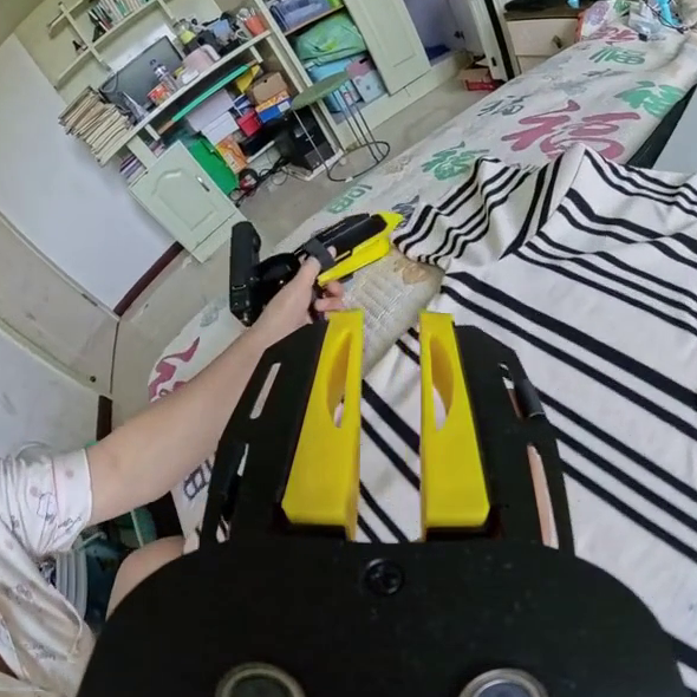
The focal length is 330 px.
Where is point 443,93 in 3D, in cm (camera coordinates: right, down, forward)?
(81.6, -229.3, 236.0)

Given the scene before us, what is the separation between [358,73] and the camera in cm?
223.5

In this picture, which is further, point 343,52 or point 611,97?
point 343,52

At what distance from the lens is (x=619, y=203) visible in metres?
0.324

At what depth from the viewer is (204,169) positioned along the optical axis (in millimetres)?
2364

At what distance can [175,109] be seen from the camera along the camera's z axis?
1.957 metres

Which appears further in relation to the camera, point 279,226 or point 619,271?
point 279,226

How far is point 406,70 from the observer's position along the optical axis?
2255 mm

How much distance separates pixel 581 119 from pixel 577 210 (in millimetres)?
367

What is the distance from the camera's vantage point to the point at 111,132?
173.5 centimetres

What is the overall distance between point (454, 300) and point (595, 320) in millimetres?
173

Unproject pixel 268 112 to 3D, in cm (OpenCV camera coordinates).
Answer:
(-68.3, -184.5, 219.9)

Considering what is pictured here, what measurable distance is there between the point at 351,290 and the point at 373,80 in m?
2.861

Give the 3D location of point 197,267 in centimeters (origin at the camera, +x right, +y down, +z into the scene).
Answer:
(-134.6, -68.8, 273.3)

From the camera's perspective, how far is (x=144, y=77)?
1.877 m

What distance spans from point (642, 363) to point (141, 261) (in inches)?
150.99

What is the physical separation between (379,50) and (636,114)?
2606 millimetres

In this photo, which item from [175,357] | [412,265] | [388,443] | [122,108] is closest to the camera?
[388,443]

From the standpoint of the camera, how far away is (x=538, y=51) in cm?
124.7

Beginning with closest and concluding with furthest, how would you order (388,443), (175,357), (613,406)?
(613,406) < (388,443) < (175,357)

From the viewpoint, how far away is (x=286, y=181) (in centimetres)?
276.3

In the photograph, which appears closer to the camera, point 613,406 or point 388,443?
point 613,406

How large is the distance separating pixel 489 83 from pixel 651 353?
2.774 metres
